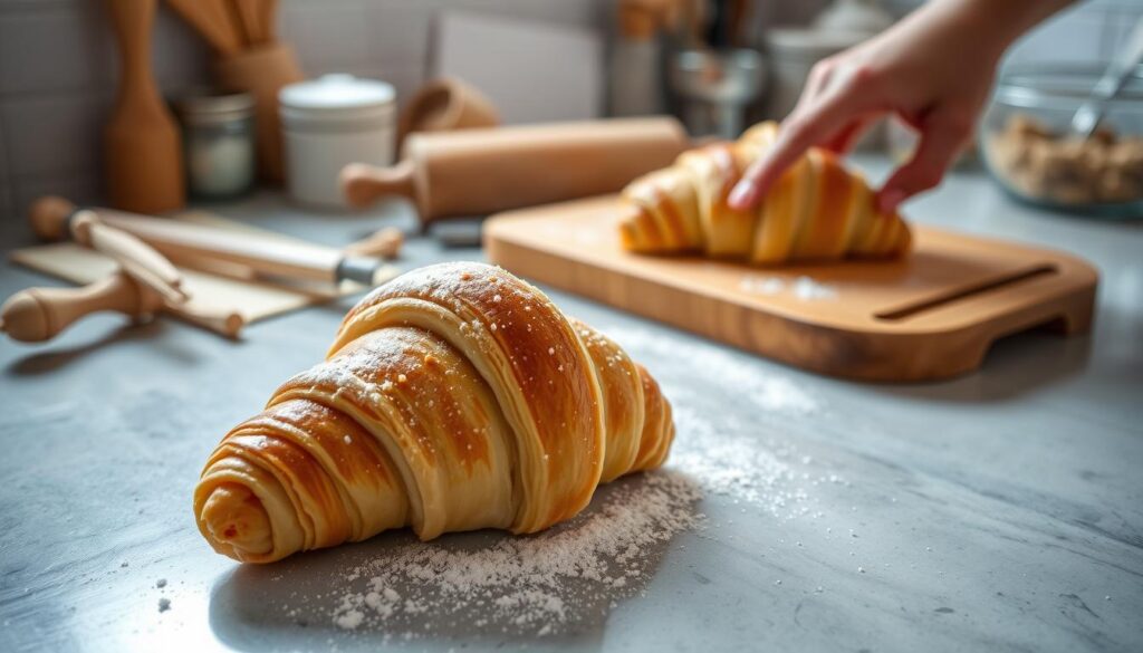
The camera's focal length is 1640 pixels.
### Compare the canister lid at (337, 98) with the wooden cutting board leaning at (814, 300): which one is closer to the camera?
In the depth comparison of the canister lid at (337, 98) and the wooden cutting board leaning at (814, 300), the closer one is the wooden cutting board leaning.

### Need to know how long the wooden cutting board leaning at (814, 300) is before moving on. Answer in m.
The object referred to as the wooden cutting board leaning at (814, 300) is roughly 0.391 m long.

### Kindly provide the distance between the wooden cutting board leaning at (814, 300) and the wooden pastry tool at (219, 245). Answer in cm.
The direct distance between the wooden cutting board leaning at (814, 300) and the wooden pastry tool at (219, 245) works out to 40.6 cm.

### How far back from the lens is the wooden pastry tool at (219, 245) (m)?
The wooden pastry tool at (219, 245) lies at roughly 1.122 m from the camera.

